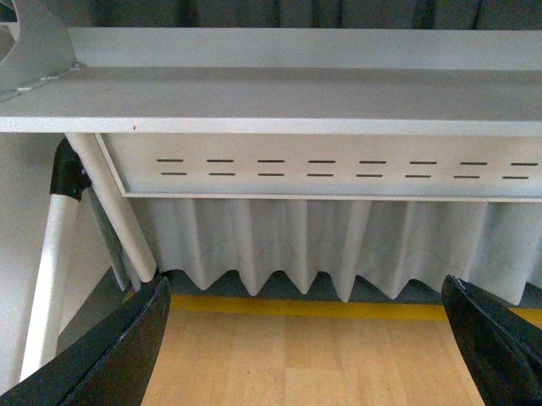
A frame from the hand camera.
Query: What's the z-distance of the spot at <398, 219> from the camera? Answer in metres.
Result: 0.710 meters
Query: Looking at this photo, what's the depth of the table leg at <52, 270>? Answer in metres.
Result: 0.492 meters
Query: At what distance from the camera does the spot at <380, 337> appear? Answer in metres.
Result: 0.759 meters
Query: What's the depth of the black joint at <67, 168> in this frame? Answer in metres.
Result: 0.534 meters
